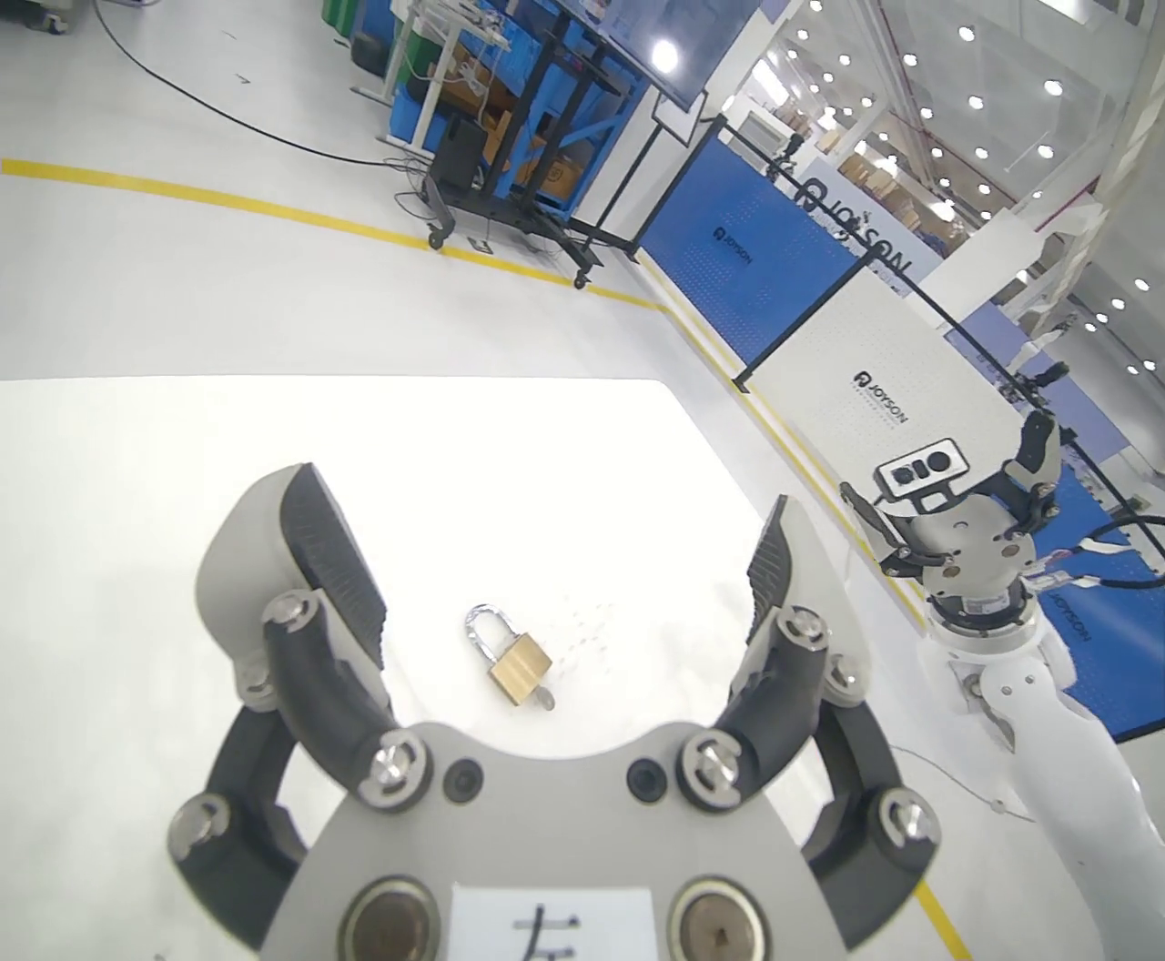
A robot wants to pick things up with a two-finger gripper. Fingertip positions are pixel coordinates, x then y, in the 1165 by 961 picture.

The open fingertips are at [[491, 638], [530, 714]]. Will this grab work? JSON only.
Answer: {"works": true}

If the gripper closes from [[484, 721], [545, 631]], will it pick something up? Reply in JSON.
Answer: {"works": true}

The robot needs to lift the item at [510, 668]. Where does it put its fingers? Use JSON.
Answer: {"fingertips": [[491, 642], [543, 699]]}

